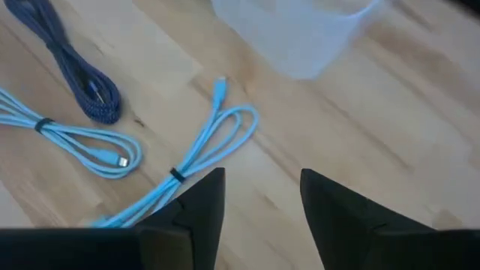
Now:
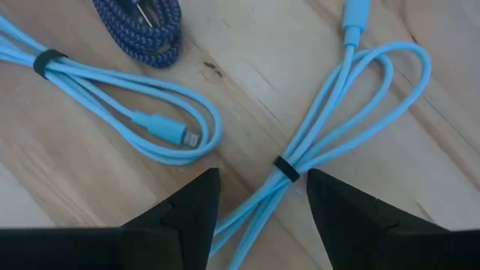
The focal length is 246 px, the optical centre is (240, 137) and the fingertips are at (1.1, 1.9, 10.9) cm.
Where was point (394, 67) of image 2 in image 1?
[240, 117]
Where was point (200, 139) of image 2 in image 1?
[128, 161]
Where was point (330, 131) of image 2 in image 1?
[203, 153]
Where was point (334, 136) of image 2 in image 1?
[206, 156]
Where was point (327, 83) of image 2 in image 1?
[202, 128]
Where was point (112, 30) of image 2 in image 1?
[82, 105]
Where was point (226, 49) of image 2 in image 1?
[147, 113]
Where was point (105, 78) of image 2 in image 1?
[75, 131]
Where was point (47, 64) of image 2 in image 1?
[43, 125]
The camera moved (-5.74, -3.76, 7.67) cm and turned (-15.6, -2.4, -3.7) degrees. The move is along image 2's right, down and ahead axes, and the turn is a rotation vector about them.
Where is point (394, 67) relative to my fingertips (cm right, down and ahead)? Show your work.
In image 1: (240, 117)
Lens distortion: small
Without the rotation = (240, 117) rotated by (15.6, 2.4, 3.7) degrees = (254, 47)
Shift in x = 254 - 394 = -140 px
Pixels from centre = 254 - 240 = 14 px
Depth = (focal length * move right - pixels from centre * move ahead) / shift = (246 * (-5.74) - 14 * 7.67) / (-140) = (-1412.04 - 107.38) / (-140) = -1519.42 / (-140) = 10.9 cm
Right of the camera = (x - centre x) * depth / focal length = (394 - 240) * 10.9 / 246 = 6.8 cm
Down from the camera = (y - centre y) * depth / focal length = (67 - 137) * 10.9 / 246 = -3.1 cm
From the fingertips = (right, down, depth) - fingertips = (6.8, -3.1, 10.9) - (1.1, 1.9, 10.9) = (5.7, -5.0, 0.0) cm
Between the fingers? no
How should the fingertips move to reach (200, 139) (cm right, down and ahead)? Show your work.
In image 1: (128, 161)
Lens distortion: small
Without the rotation = (128, 161) rotated by (15.6, 2.4, 3.7) degrees = (140, 87)
Shift in x = 140 - 200 = -60 px
Pixels from centre = 140 - 240 = -100 px
Depth = (focal length * move right - pixels from centre * move ahead) / shift = (246 * (-5.74) - (-100) * 7.67) / (-60) = (-1412.04 - (-767)) / (-60) = -645.04 / (-60) = 10.8 cm
Right of the camera = (x - centre x) * depth / focal length = (200 - 240) * 10.8 / 246 = -1.8 cm
Down from the camera = (y - centre y) * depth / focal length = (139 - 137) * 10.8 / 246 = 0.1 cm
From the fingertips = (right, down, depth) - fingertips = (-1.8, 0.1, 10.8) - (1.1, 1.9, 10.9) = (-2.9, -1.8, -0.1) cm
Between the fingers? maybe
